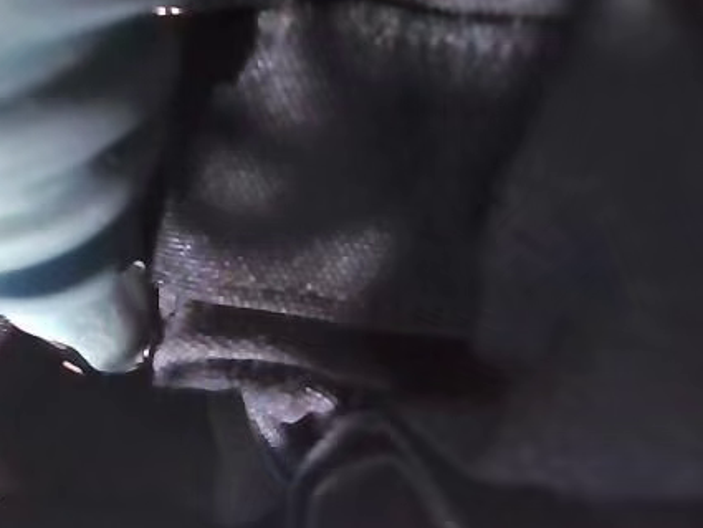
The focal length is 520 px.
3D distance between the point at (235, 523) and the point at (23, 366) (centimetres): 4.8
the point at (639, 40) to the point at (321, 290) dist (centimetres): 5.7
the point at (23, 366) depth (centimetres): 8.7
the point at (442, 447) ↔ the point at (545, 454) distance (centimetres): 1.3
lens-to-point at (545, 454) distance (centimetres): 7.7
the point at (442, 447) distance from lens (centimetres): 8.0
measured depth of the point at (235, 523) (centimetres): 8.5
